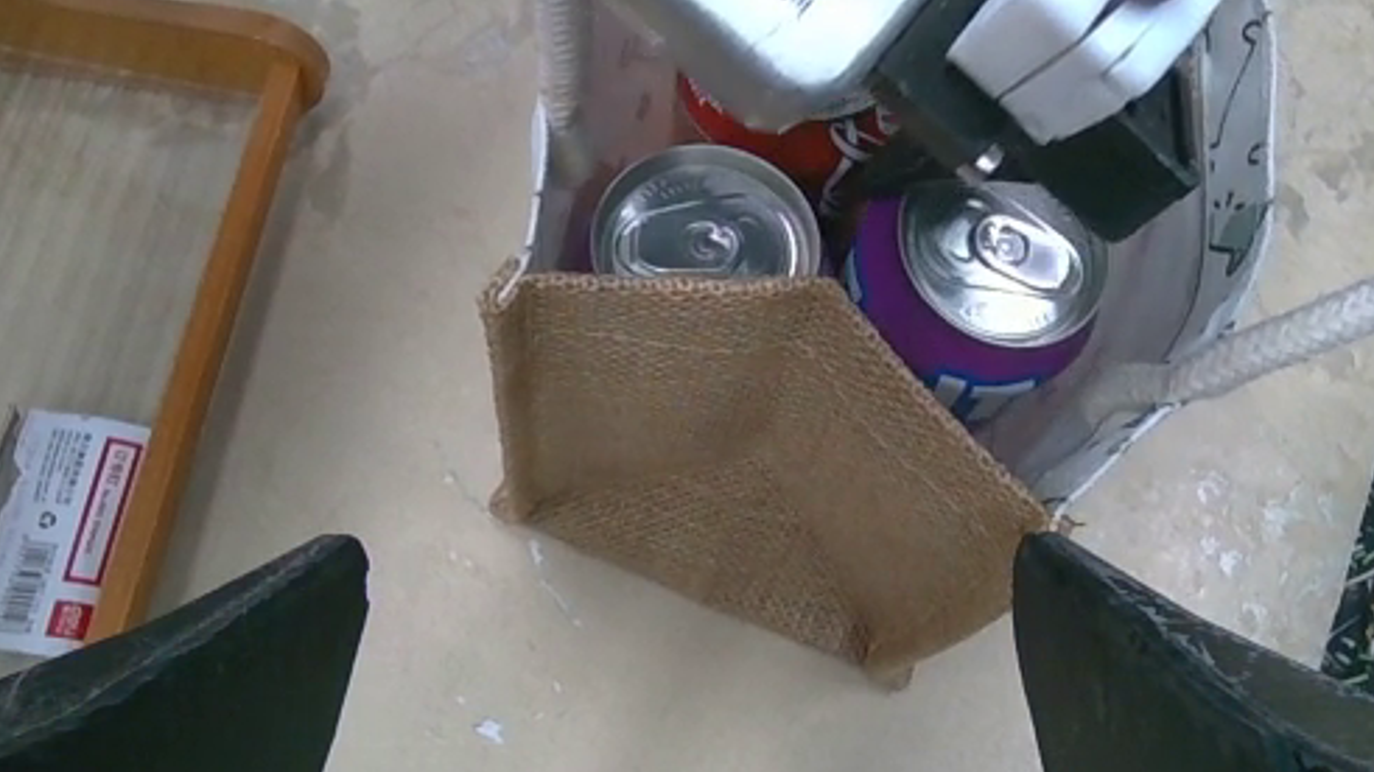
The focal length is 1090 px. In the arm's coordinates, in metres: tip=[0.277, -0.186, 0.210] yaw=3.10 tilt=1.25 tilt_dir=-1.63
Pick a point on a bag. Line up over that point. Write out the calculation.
Bag: at (762, 485)
Where the gripper would land: (671, 723)
Offset right in the image ≈ 0.023 m
Offset up in the image ≈ 0.055 m
Image right, in the arm's axes = (cos(yaw), sin(yaw)) = (cos(3.10), sin(3.10)) = (-0.999, 0.042)
Image up, in the arm's axes = (-sin(yaw), cos(yaw)) = (-0.042, -0.999)
Move = offset right · image right + offset up · image up = 0.023 · (-0.999, 0.042) + 0.055 · (-0.042, -0.999) = (-0.025, -0.054) m
New position = tip + move = (0.277, -0.186) + (-0.025, -0.054) = (0.252, -0.240) m
Distance to move = √((-0.025)² + (-0.054)²) = 0.060 m
Lined up already (within 0.02 m)? 0.060 ≥ 0.02, so no
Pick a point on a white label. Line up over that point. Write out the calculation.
White label: at (34, 521)
Where the gripper would land: (671, 723)
Offset right in the image ≈ -0.182 m
Offset up in the image ≈ 0.050 m
Image right, in the arm's axes = (cos(yaw), sin(yaw)) = (cos(3.10), sin(3.10)) = (-0.999, 0.042)
Image up, in the arm's axes = (-sin(yaw), cos(yaw)) = (-0.042, -0.999)
Move = offset right · image right + offset up · image up = -0.182 · (-0.999, 0.042) + 0.050 · (-0.042, -0.999) = (0.180, -0.058) m
New position = tip + move = (0.277, -0.186) + (0.180, -0.058) = (0.457, -0.244) m
Distance to move = √(0.180² + (-0.058)²) = 0.189 m
Lined up already (within 0.02 m)? 0.189 ≥ 0.02, so no
